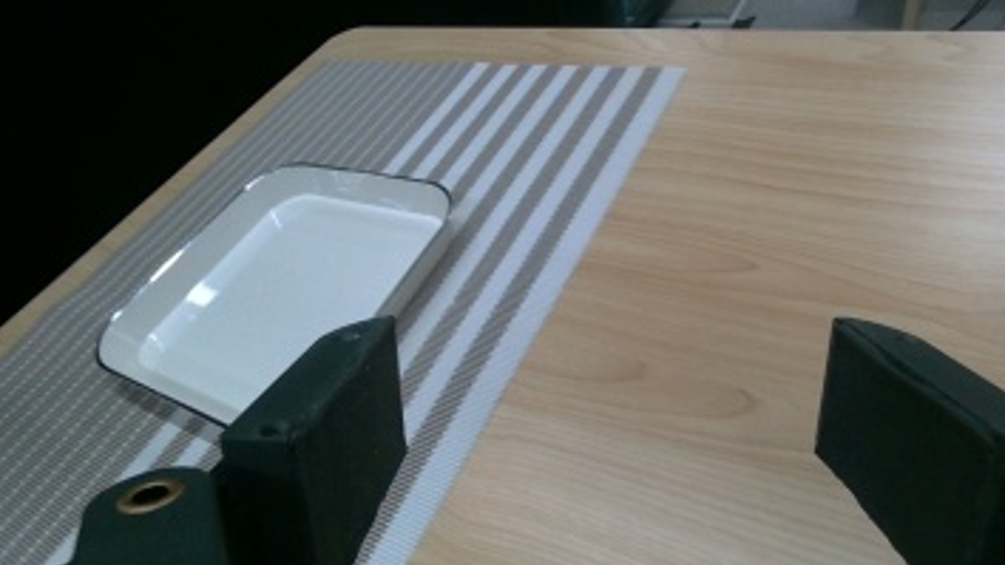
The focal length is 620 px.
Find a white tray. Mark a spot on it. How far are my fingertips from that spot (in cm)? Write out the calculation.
Where the fingertips would meet: at (609, 365), depth ≈ 11.2 cm
White tray: at (313, 256), depth ≈ 33.3 cm
Ahead = object depth - fingertip depth = 33.3 - 11.2 = 22.1 cm
Right of the fingertips ≈ -14.2 cm
Down from the fingertips ≈ -4.2 cm
Total distance = √(ahead² + right² + down²) = √(22.1² + (-14.2)² + (-4.2)²) = 26.6 cm
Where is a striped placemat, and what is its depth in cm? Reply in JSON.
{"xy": [526, 134], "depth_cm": 35.4}
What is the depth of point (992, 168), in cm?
25.7
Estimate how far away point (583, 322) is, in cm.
25.9
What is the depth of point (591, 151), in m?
0.330
